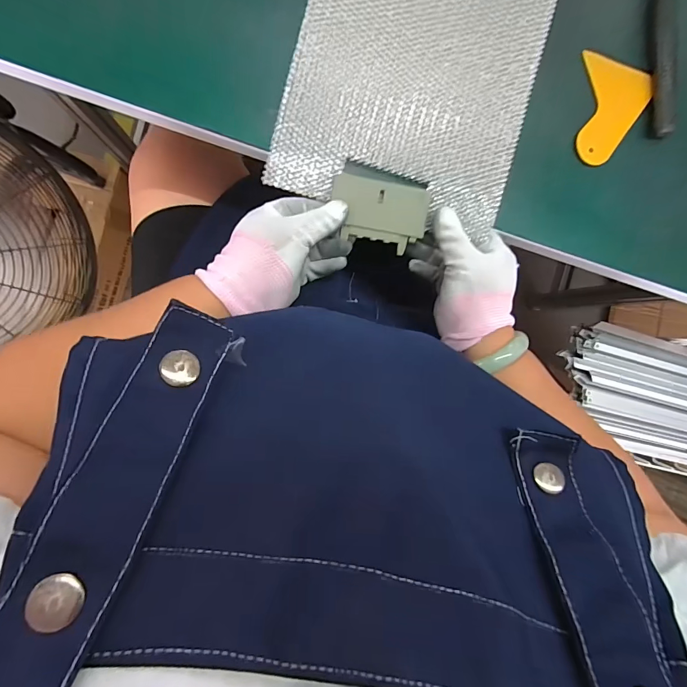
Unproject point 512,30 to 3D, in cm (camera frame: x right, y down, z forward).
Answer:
(14.4, -26.8, 32.7)

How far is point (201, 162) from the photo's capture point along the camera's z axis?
18.16 inches

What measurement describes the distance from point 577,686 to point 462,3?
45.6 centimetres

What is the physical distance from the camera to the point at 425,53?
32.8 cm

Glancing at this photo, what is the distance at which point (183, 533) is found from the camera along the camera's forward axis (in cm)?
13.4

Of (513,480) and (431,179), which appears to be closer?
(513,480)

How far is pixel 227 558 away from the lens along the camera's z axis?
0.135 meters

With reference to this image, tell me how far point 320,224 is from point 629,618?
11.31 inches

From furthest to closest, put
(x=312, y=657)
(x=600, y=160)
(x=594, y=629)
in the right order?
(x=600, y=160) → (x=594, y=629) → (x=312, y=657)

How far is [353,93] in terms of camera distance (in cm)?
32.6

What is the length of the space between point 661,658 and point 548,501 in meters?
0.059

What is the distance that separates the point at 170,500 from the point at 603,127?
464 mm

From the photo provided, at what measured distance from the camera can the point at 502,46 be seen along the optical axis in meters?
0.328

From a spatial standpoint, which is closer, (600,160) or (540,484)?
(540,484)

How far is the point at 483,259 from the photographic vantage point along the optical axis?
1.034 feet

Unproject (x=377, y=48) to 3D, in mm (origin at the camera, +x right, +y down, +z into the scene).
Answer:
(29, -252, 326)

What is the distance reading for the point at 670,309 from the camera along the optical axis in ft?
3.687

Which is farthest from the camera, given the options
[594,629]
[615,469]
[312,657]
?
[615,469]

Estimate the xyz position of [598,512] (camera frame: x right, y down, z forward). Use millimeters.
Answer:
(117, 77, 174)

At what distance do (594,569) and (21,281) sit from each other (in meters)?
0.796

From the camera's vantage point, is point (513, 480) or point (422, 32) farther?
point (422, 32)

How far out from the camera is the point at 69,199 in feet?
2.169

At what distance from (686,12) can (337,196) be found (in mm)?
418
